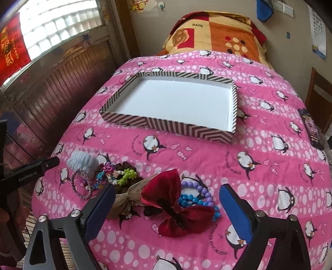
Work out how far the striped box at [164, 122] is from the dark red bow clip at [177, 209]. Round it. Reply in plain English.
The striped box at [164, 122] and the dark red bow clip at [177, 209] sit about 6 inches from each other.

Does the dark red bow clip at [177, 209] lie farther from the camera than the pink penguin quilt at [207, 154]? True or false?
false

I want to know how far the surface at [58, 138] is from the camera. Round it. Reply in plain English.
By my estimate, the surface at [58, 138] is 17 inches from the camera.

